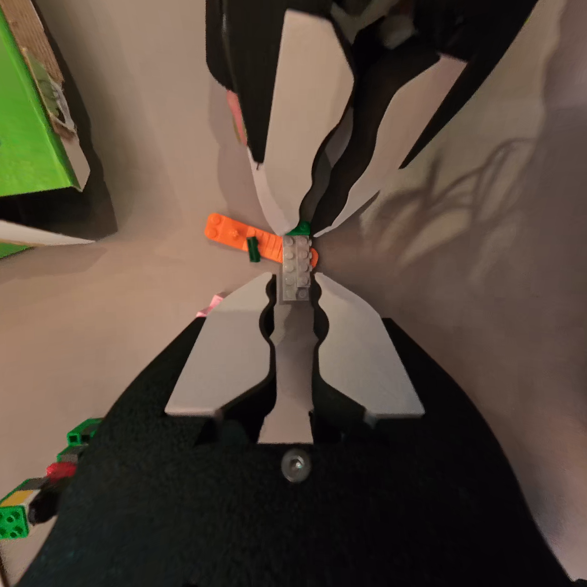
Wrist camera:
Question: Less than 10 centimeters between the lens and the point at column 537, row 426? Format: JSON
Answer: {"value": false}

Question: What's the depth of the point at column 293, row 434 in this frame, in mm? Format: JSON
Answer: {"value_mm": 177}

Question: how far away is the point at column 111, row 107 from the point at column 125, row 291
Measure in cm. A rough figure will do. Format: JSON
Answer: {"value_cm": 11}

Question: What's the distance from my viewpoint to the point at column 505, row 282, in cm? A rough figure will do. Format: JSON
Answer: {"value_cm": 17}

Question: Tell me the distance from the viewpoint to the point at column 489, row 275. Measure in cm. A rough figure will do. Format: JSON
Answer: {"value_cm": 17}

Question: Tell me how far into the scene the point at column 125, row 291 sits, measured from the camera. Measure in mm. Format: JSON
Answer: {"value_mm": 164}

